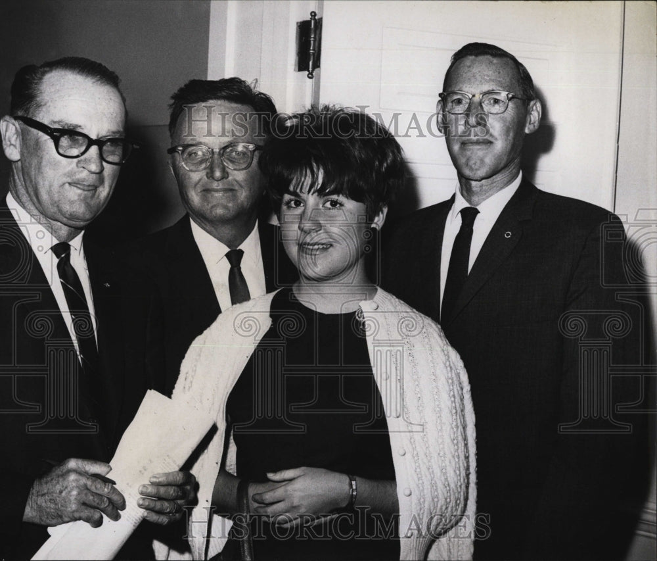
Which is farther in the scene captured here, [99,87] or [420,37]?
[420,37]

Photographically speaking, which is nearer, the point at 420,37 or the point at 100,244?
the point at 100,244

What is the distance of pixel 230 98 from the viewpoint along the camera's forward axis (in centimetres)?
155

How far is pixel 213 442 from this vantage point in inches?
54.7

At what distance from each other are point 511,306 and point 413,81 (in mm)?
598

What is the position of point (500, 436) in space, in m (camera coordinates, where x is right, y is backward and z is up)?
(0.35, -1.48, -0.32)

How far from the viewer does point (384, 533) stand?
1.37 m

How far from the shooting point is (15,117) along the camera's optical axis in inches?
54.7

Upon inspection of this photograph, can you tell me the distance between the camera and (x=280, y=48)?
1805 mm

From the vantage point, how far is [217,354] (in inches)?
56.9

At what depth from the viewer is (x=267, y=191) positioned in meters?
1.49

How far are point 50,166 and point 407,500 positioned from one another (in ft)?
3.01

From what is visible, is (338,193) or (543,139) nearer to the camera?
(338,193)

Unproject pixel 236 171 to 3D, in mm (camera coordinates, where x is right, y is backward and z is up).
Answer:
(-191, -1505, 224)

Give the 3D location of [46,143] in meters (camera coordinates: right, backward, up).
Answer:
(-0.53, -1.37, 0.26)

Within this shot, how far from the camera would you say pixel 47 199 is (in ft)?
4.52

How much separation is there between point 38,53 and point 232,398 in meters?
0.79

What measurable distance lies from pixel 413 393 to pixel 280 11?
39.8 inches

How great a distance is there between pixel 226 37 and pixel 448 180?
0.63 metres

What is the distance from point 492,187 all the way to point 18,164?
95 cm

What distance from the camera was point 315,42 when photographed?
179 cm
